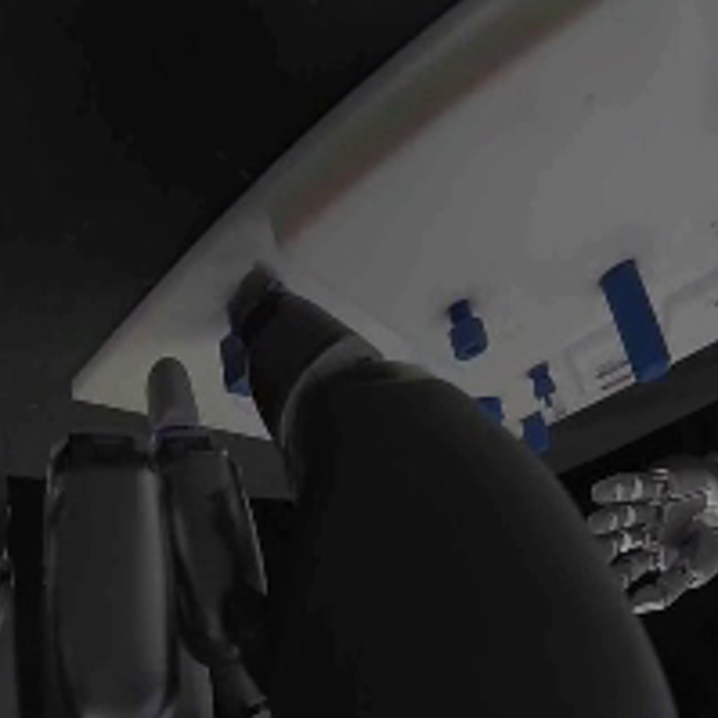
The surface at [420, 254] and the surface at [586, 254] sit about 7.0 centimetres from each other.
As for the surface at [420, 254] and the surface at [326, 113], the farther away is the surface at [420, 254].
Measured from the camera, the surface at [586, 254] is 16.8 centimetres away.
The real-world distance between the surface at [452, 279] and the surface at [117, 373] is approximately 12.6 centimetres.
